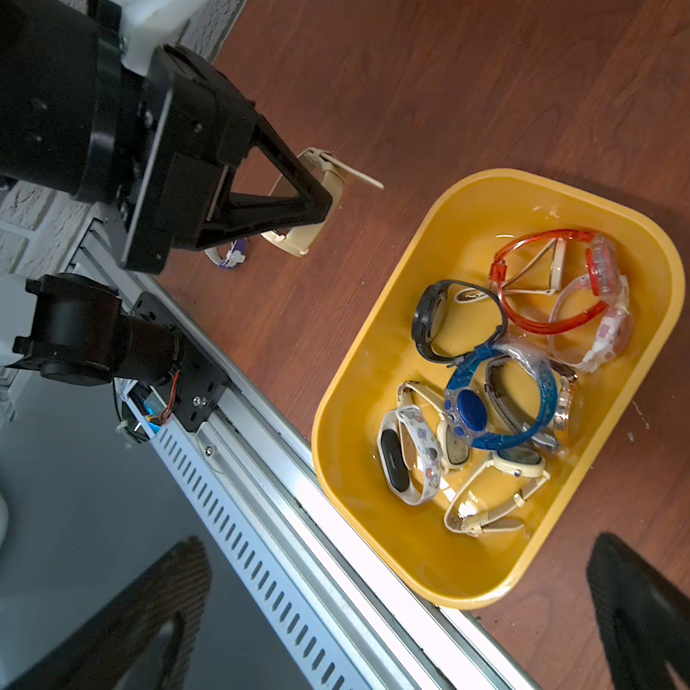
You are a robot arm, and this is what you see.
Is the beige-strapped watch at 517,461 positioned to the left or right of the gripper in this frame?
Right.
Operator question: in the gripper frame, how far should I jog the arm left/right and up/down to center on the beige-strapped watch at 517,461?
Right by 7.4 cm, down by 9.1 cm.
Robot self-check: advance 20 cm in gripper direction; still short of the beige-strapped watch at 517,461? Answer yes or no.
No.
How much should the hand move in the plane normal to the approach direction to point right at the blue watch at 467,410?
Right by 4.5 cm, down by 7.6 cm.
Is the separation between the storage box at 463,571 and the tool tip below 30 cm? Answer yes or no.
Yes.
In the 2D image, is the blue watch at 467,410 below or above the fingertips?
Above.
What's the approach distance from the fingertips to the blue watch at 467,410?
16.1 cm.
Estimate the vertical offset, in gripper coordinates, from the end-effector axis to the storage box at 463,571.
Down by 14.4 cm.
